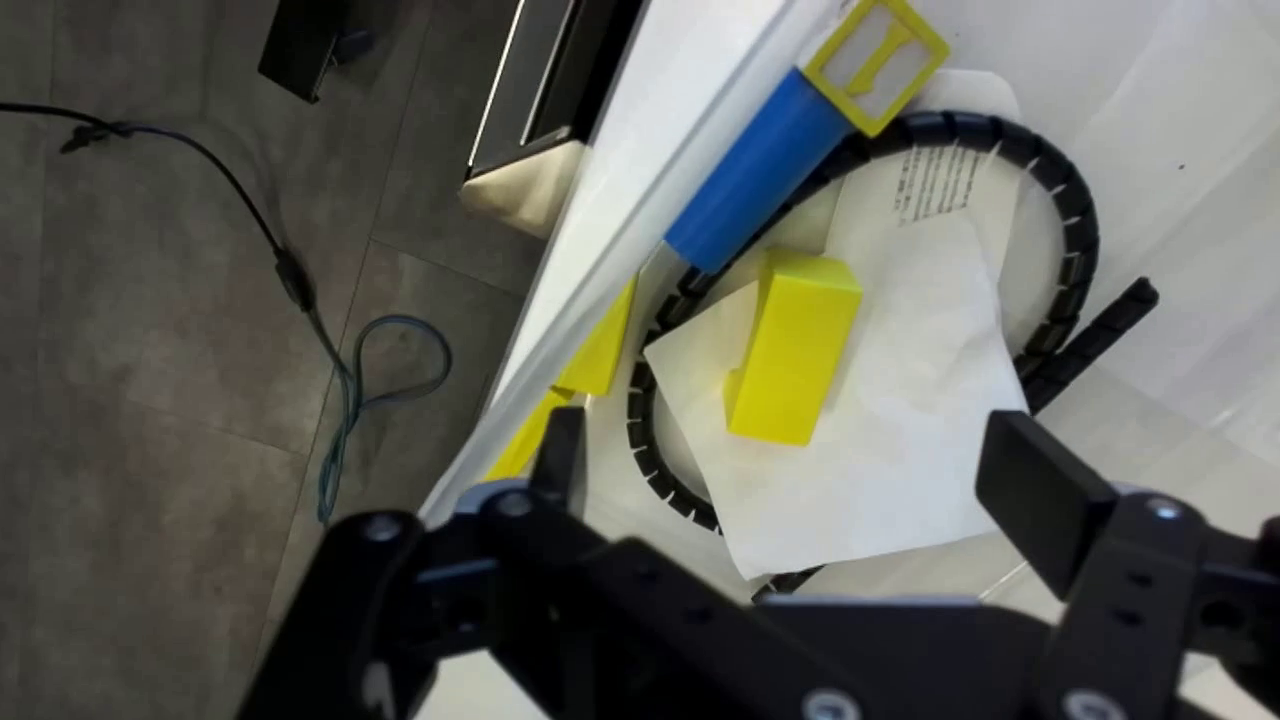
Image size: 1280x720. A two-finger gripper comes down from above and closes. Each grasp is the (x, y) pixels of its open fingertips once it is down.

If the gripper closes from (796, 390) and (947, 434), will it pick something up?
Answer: No

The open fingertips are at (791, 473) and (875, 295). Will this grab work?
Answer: No

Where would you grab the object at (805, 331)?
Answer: [[711, 327], [847, 353]]

